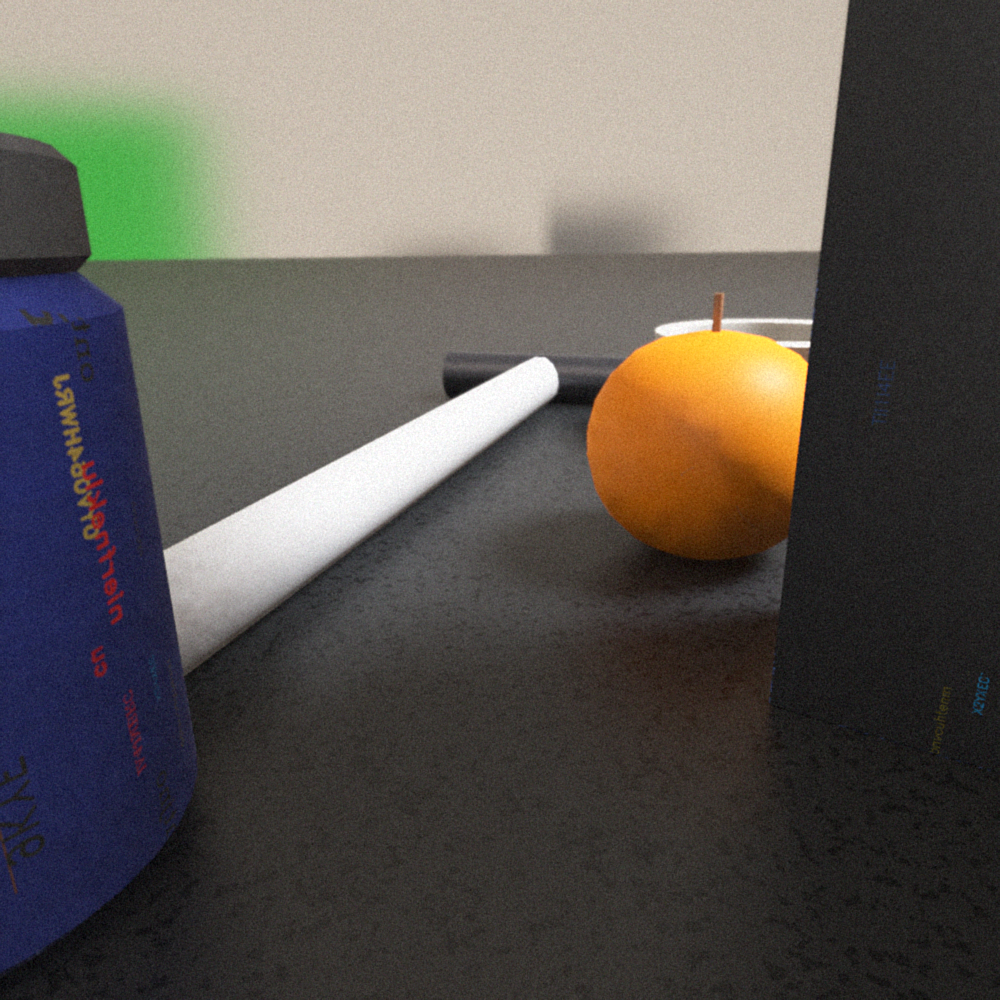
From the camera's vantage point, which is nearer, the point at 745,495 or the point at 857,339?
the point at 857,339

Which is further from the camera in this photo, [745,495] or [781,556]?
[781,556]

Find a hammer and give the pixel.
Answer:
(359, 494)

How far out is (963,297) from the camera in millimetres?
116

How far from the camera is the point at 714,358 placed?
0.195 meters

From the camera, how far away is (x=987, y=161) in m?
0.110

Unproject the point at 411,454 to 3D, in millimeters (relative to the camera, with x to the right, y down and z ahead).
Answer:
(-29, -15, 254)

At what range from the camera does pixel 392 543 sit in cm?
23.7

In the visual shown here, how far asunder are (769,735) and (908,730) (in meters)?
0.024

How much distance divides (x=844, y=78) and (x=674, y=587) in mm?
124

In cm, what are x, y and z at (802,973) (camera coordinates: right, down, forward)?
(3.8, 5.9, 9.7)

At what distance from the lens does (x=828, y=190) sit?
0.122m

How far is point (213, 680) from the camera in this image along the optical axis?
0.539 ft

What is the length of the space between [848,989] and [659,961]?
2.3 cm

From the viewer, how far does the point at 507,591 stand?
204 millimetres

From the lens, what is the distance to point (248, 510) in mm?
190

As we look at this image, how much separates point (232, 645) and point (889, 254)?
153 millimetres

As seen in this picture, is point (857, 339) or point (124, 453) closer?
point (124, 453)
